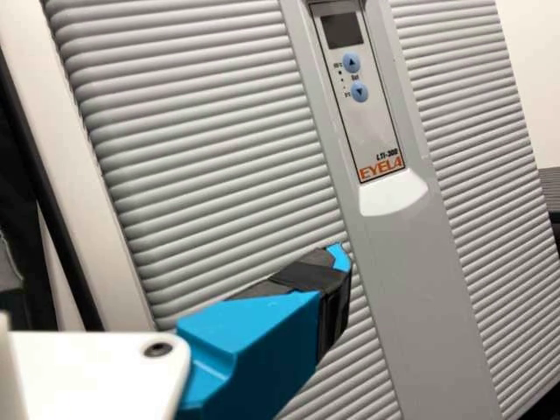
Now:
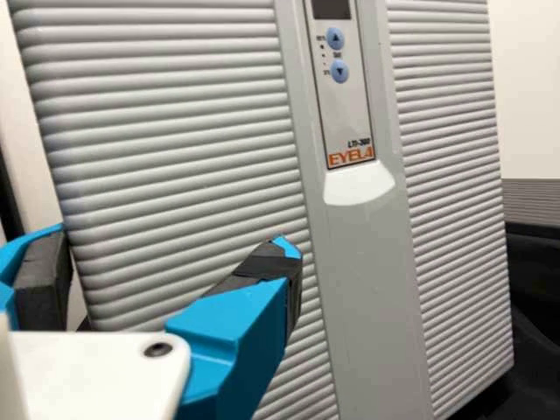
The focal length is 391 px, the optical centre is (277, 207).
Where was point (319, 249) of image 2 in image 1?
[362, 259]
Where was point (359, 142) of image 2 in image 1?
[387, 153]
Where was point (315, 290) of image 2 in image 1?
[363, 299]
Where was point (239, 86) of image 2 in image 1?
[269, 119]
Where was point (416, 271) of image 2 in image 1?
[463, 272]
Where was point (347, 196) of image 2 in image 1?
[383, 206]
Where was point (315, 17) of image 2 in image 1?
[330, 48]
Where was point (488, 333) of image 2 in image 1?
[548, 328]
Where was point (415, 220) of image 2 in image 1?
[454, 222]
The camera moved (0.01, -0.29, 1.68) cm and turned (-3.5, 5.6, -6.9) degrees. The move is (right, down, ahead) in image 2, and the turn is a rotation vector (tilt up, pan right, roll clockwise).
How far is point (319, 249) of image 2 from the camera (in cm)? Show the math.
Match in image 1: (362, 259)
Lens distortion: small
Corrected for the turn = (362, 259) rotated by (3.5, -5.6, 6.9) degrees = (317, 242)
Disparity in y = 242 - 249 = -7 px, too small to triangulate
Estimated depth ≈ 23.7 cm
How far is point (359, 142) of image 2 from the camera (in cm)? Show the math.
Match in image 1: (387, 153)
Lens distortion: small
Corrected for the turn = (387, 153) rotated by (3.5, -5.6, 6.9) degrees = (355, 141)
Disparity in x = 355 - 359 = -4 px, too small to triangulate
Estimated depth ≈ 25.1 cm
